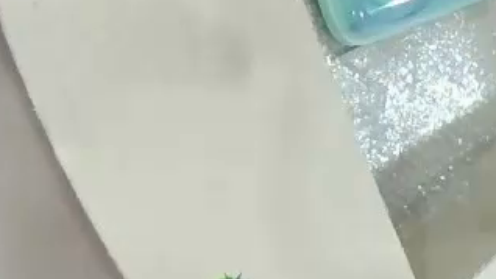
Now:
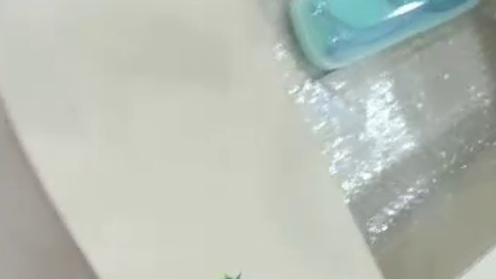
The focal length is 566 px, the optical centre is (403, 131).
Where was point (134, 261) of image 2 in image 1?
[148, 237]
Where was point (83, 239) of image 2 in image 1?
[92, 211]
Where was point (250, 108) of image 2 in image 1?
[282, 77]
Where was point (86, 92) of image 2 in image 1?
[106, 50]
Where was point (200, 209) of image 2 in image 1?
[222, 183]
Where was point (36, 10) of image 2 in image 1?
out of view
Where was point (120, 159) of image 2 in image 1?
[139, 125]
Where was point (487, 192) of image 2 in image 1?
out of view
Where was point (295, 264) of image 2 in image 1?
[319, 246]
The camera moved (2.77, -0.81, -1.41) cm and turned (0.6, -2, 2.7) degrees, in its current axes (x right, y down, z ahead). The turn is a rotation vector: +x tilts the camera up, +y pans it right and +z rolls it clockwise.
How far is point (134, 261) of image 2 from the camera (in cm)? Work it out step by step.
In image 1: (148, 237)
Lens distortion: too large to triangulate
Depth by eye ≈ 25.0 cm
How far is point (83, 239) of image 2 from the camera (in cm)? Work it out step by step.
In image 1: (92, 211)
Lens distortion: too large to triangulate
Depth by eye ≈ 23.9 cm
